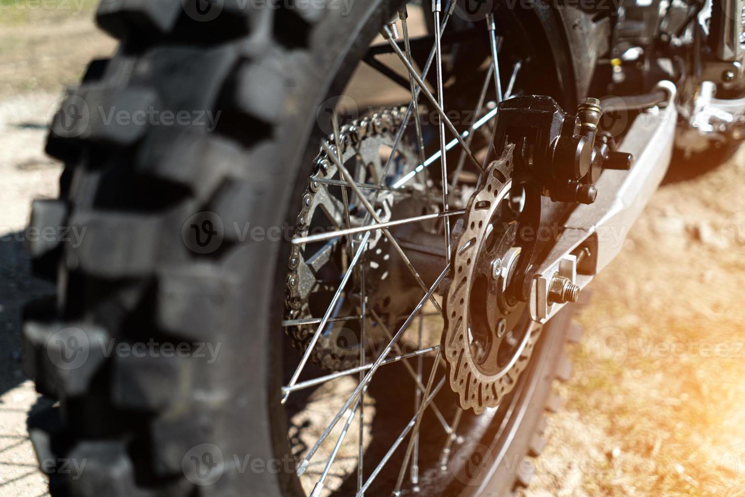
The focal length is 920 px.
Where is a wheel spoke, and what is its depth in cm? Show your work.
Position in the image: (371, 371)
Edges: (298, 474), (448, 263)
Span in the image = sqrt((448 - 298)^2 + (474 - 263)^2) = 259 px
Actual span ≈ 19.0 cm
Distance = focal length * actual span / span in the image = 920 * 19.0 / 259 = 67.5 cm
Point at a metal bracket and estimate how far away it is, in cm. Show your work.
Position in the image: (609, 206)
Edges: (535, 320), (674, 85)
Span in the image = sqrt((674 - 535)^2 + (320 - 85)^2) = 273 px
Actual span ≈ 22.8 cm
Distance = focal length * actual span / span in the image = 920 * 22.8 / 273 = 76.8 cm
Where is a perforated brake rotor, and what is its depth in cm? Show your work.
Position in the image: (483, 302)
Edges: (481, 411), (510, 145)
Span in the image = sqrt((510 - 481)^2 + (411 - 145)^2) = 268 px
Actual span ≈ 20.0 cm
Distance = focal length * actual span / span in the image = 920 * 20.0 / 268 = 68.7 cm
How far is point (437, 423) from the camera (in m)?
0.917
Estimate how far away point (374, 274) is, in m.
0.776
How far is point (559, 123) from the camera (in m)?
0.685
